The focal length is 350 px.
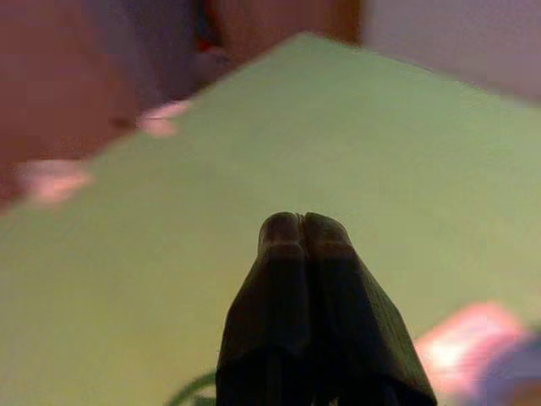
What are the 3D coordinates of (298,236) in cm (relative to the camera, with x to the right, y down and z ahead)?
(0.6, 0.7, 7.8)

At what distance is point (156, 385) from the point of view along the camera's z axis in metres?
0.189

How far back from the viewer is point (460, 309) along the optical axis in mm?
193

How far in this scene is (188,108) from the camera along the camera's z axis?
0.360 metres

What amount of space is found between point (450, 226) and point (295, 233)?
0.189 metres

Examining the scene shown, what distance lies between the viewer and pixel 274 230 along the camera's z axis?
8.1 centimetres

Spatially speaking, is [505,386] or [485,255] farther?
[485,255]

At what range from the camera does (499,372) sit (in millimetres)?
171

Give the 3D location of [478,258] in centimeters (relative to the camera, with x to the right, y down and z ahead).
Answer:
(12.7, 3.3, 21.1)

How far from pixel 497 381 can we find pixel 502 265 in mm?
69

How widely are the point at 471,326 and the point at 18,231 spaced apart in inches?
13.13

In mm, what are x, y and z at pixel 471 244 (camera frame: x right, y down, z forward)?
(126, 25, 218)

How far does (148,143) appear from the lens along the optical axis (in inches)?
13.02

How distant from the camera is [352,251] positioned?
7.2 cm

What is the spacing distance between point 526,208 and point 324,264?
0.748ft

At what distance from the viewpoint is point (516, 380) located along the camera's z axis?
0.552ft

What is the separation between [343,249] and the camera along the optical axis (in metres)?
0.071

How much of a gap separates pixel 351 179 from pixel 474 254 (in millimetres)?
97
